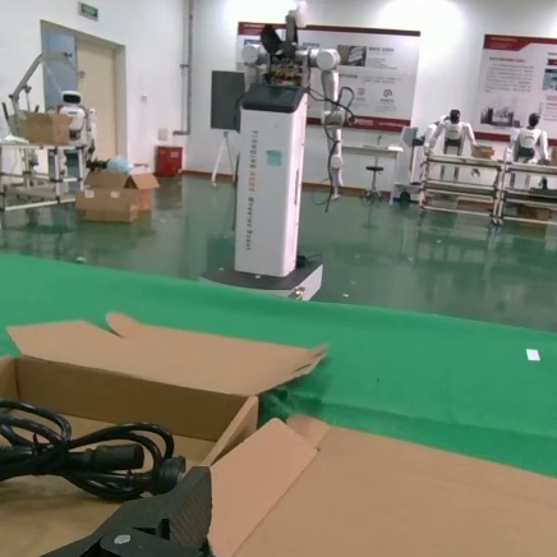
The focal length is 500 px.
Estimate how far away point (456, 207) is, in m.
6.182
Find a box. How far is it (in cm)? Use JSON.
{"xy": [41, 128], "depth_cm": 478.8}
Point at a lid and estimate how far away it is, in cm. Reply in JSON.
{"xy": [194, 359], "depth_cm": 57.8}
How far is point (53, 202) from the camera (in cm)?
512.9
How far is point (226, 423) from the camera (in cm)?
45.5
